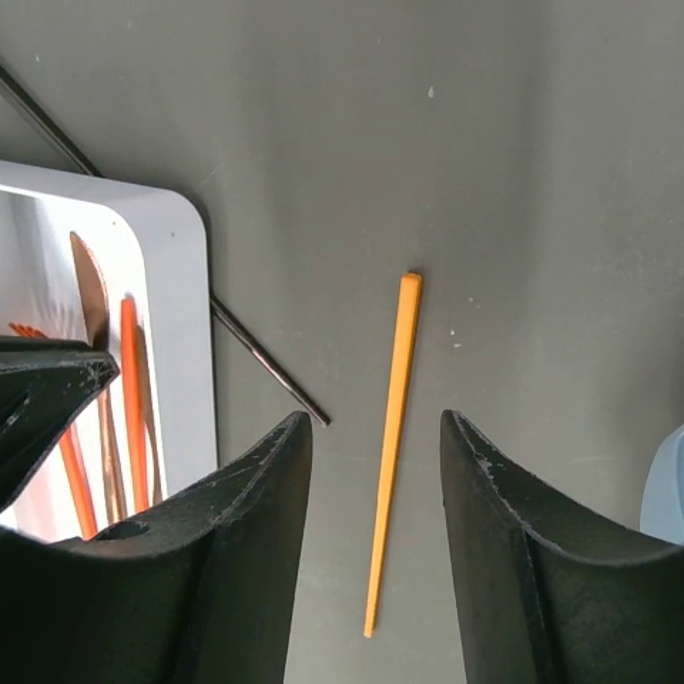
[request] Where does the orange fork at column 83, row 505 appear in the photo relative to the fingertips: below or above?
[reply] In the photo, the orange fork at column 83, row 505 is below the fingertips.
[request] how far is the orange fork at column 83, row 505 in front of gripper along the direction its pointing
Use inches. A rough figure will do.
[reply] Looking down the gripper's axis, the fingertips are behind the orange fork at column 83, row 505 by 2 in.
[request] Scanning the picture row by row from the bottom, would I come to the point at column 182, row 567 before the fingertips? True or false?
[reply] True.
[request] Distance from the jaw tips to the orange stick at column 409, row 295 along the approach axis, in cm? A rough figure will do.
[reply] Ignoring sideways offset, the orange stick at column 409, row 295 is ahead of the fingertips along the tool axis by 6 cm.
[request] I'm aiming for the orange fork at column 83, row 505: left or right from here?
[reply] To bring the tool in line with the orange fork at column 83, row 505, nudge it left.
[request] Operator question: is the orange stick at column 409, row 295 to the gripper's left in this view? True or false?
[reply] false
